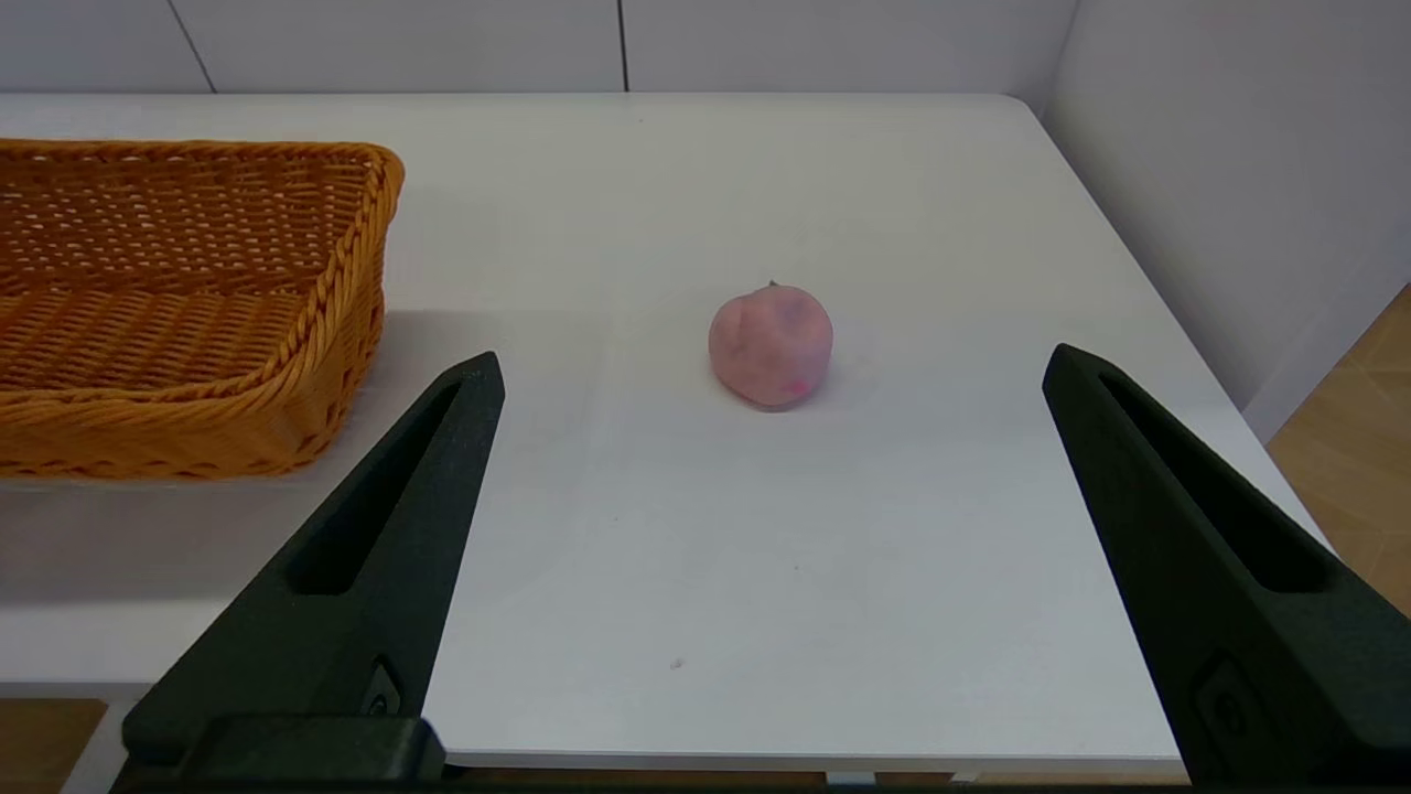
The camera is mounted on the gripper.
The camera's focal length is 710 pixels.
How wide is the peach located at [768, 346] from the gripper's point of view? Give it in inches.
2.6
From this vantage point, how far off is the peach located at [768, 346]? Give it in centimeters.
36.5
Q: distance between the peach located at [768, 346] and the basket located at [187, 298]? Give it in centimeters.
37.2
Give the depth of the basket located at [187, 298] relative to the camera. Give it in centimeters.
44.8
